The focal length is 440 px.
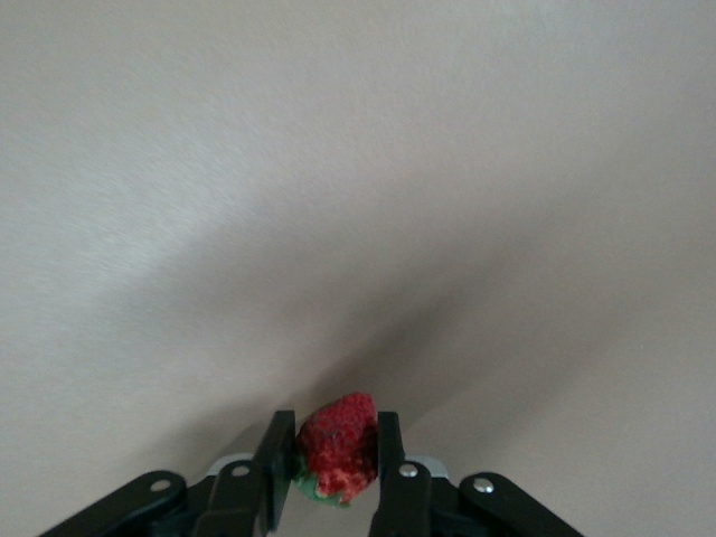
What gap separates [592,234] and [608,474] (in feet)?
0.37

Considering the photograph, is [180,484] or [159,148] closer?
[180,484]

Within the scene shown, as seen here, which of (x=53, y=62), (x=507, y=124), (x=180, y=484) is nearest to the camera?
(x=180, y=484)

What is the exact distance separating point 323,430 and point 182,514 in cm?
5.1

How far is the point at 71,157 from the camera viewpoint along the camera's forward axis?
148 mm

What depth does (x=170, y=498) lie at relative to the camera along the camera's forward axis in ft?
0.34

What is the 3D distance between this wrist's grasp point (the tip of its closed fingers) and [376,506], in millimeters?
40

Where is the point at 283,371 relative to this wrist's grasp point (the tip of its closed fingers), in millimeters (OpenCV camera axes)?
(-20, -24, 3)

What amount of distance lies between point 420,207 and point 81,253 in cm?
12.6

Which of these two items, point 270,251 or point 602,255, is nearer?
point 270,251

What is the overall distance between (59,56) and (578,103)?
0.662 ft

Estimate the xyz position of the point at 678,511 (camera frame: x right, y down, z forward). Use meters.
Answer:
(0.155, 0.117, 0.211)

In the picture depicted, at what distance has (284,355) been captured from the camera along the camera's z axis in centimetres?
16.7

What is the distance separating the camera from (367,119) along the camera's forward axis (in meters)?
0.17

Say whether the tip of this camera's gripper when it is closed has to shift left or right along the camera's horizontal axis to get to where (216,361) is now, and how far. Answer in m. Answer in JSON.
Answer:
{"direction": "left", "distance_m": 0.044}

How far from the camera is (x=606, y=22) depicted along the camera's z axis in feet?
0.62

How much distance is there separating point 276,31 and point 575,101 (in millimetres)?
129

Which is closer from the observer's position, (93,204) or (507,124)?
(93,204)

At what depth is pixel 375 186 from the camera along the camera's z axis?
171mm

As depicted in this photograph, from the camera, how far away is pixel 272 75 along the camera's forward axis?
161 mm

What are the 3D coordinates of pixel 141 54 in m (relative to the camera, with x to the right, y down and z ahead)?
(-0.077, -0.077, 0.151)

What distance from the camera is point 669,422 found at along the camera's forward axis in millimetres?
207

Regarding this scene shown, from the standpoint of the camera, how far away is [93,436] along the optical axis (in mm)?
154

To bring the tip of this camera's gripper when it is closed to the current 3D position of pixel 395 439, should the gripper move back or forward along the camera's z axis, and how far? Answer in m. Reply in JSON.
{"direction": "back", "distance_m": 0.024}

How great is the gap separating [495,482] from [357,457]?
48 millimetres

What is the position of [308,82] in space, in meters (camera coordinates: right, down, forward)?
(-0.020, -0.072, 0.163)

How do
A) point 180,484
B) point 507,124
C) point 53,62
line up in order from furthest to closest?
1. point 507,124
2. point 53,62
3. point 180,484
